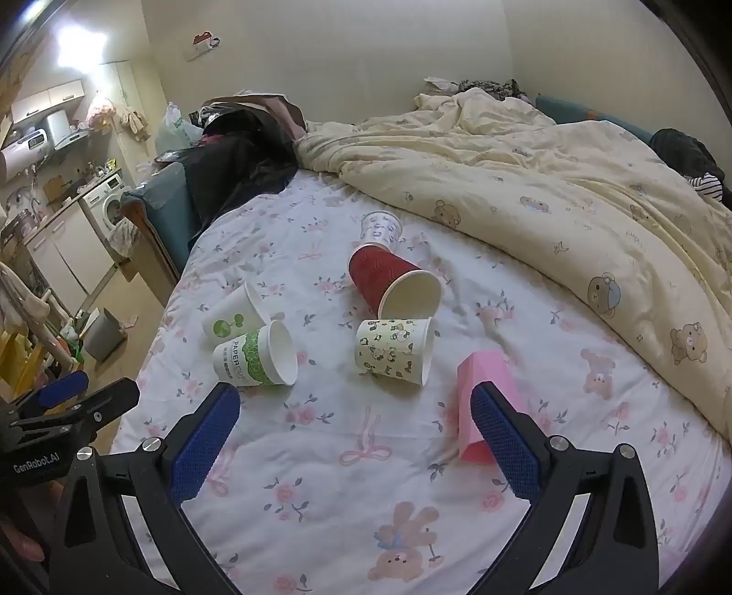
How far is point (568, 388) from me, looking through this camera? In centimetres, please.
22.6 cm
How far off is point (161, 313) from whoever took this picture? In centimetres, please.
126.9 cm
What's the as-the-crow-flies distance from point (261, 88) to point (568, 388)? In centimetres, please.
174.2 cm
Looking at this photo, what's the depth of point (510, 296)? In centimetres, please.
33.0 cm
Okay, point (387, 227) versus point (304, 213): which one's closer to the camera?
point (387, 227)
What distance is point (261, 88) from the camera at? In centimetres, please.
115.1 cm
